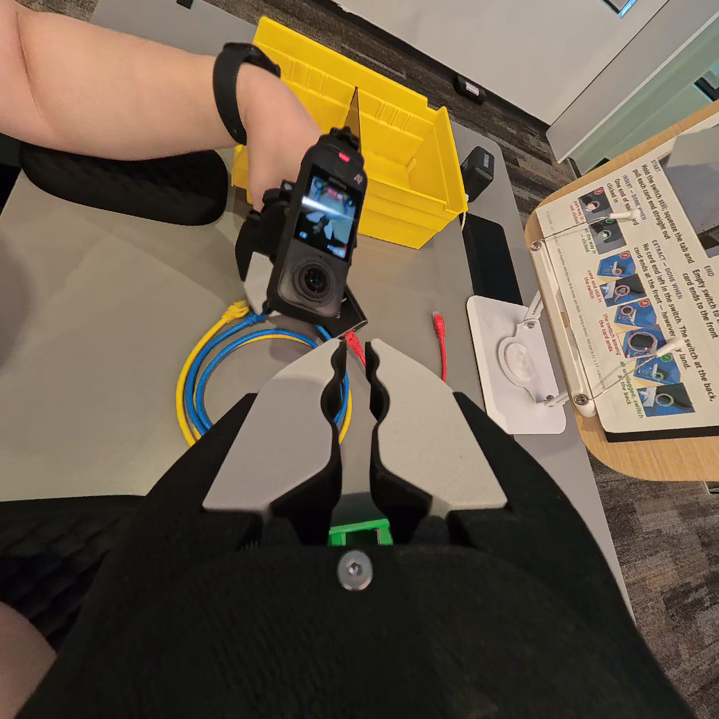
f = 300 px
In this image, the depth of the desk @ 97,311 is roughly 11.3 inches.
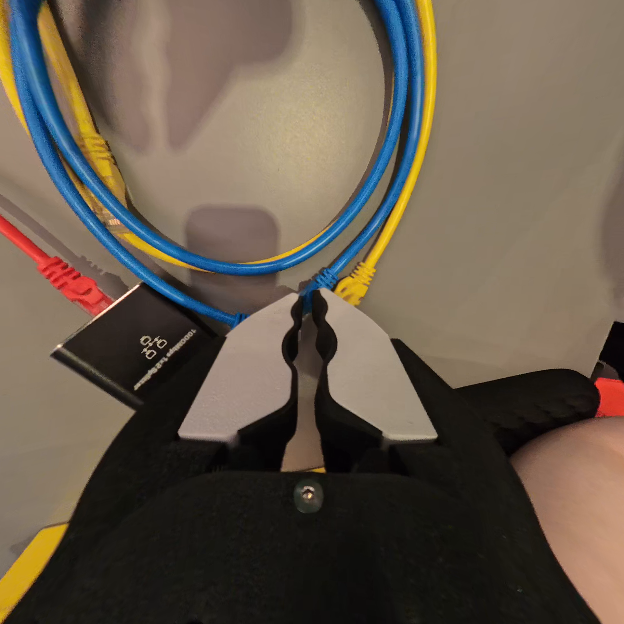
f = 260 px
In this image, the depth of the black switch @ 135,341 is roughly 4.9 inches.
